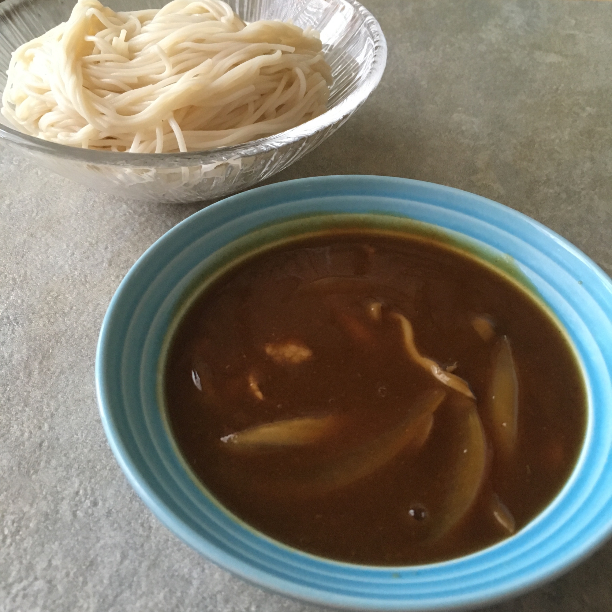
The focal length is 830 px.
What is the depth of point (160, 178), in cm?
32.4
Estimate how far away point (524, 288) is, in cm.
30.5
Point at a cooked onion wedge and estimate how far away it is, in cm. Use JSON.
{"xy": [378, 448], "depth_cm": 26.5}
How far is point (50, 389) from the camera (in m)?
0.30
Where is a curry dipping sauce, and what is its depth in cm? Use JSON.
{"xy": [374, 396], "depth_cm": 27.7}
